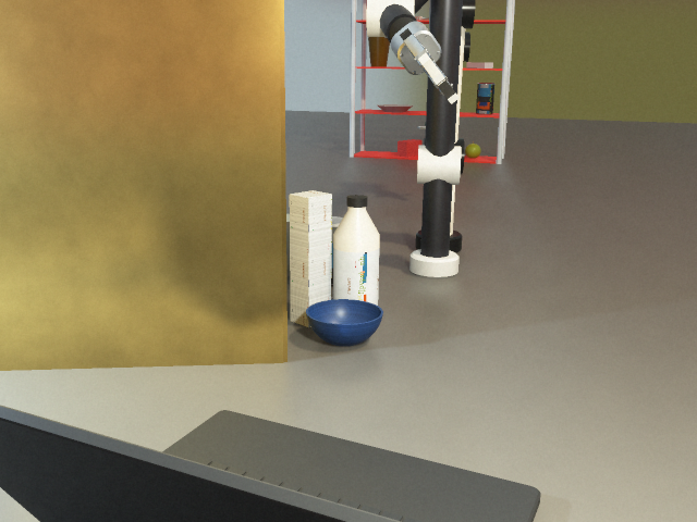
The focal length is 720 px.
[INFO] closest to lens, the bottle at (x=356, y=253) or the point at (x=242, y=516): the point at (x=242, y=516)
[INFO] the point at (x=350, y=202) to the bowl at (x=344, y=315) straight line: 16.3 centimetres
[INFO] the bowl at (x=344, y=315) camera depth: 104.0 centimetres
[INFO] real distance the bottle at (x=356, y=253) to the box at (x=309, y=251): 6.8 centimetres
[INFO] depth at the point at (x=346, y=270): 104.2 centimetres
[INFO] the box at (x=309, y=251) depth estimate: 101.9 centimetres
